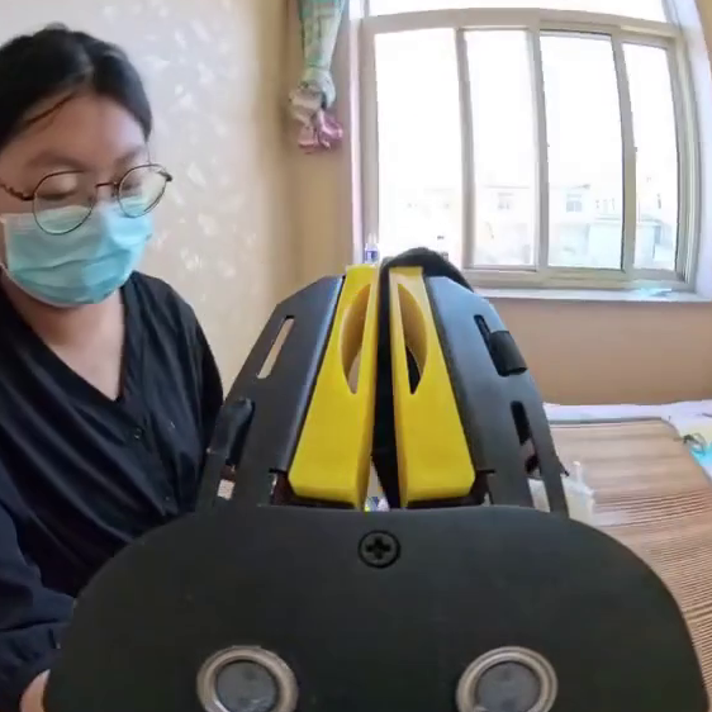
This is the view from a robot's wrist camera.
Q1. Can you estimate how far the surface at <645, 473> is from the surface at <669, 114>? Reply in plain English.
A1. The straight-line distance between the surface at <669, 114> and the surface at <645, 473> is 193.5 cm.

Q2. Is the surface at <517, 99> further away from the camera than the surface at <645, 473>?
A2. Yes

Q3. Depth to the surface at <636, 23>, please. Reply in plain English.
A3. The estimated depth of the surface at <636, 23> from the camera is 97.7 cm.

